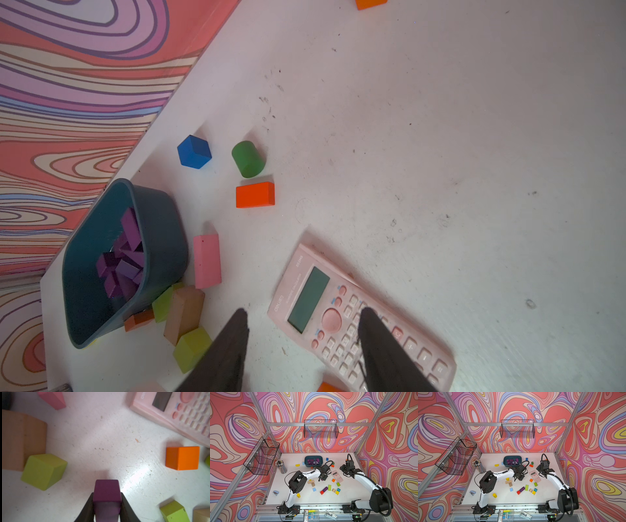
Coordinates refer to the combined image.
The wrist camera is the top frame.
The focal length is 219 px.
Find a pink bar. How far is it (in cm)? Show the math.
Pixel: (206, 261)
Edges: (194, 261), (220, 260)
Apparent span = sqrt((220 - 194)^2 + (261 - 260)^2) = 26 px
Real span ≈ 3.2 cm
Distance = focal length * real span / apparent span = 219 * 3.2 / 26 = 27.0 cm
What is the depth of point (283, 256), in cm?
25.4
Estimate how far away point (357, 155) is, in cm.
22.4
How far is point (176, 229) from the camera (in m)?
0.326
